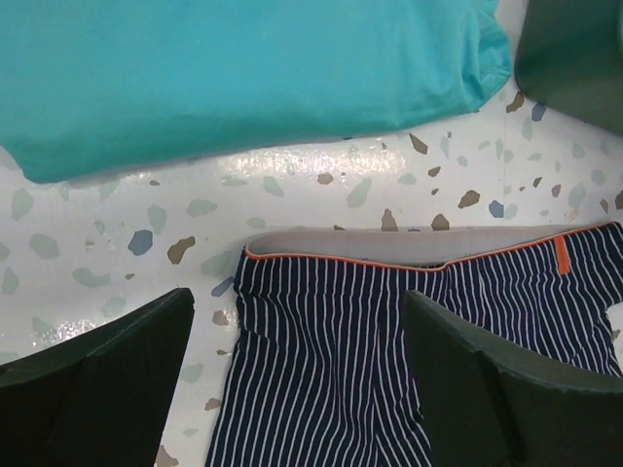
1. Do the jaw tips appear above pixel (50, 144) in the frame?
No.
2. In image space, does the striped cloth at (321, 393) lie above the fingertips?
No.
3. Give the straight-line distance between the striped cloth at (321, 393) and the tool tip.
I estimate 12.9 cm.
